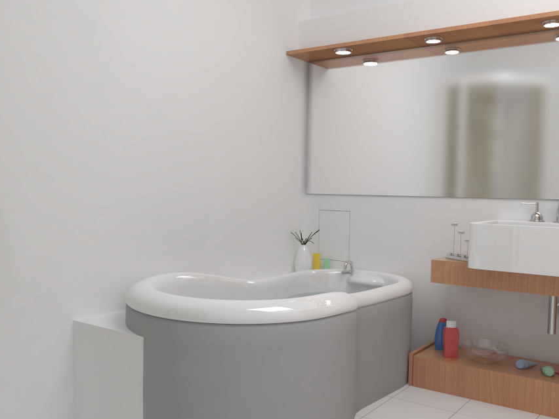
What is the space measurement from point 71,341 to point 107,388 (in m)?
0.28

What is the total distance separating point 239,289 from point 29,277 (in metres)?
1.09

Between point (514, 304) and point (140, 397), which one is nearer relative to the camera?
point (140, 397)

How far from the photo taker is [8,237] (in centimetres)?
226

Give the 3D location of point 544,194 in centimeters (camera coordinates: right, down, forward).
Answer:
(141, -8, 310)

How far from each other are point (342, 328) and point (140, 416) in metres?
0.87

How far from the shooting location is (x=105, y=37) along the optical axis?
8.56 ft

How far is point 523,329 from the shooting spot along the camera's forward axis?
125 inches

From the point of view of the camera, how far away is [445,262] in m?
3.06

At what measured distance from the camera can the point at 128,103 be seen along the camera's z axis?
2720mm

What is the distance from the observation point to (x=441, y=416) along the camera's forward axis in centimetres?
276

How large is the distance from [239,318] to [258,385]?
26 cm

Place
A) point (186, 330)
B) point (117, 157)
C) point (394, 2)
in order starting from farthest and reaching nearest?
point (394, 2), point (117, 157), point (186, 330)

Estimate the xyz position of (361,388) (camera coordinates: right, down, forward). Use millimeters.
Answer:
(402, 875, 2822)

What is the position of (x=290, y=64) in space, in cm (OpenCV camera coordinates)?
(7, -93, 378)

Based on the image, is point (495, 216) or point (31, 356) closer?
point (31, 356)

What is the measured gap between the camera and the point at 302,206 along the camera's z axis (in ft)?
13.0

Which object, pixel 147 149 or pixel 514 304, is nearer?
pixel 147 149

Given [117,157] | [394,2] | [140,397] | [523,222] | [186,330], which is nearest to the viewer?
[186,330]

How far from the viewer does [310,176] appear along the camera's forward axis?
3.96 meters

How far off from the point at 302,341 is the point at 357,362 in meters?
0.68

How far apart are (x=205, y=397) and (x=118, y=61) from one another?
154 cm

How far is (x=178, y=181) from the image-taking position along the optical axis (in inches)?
118
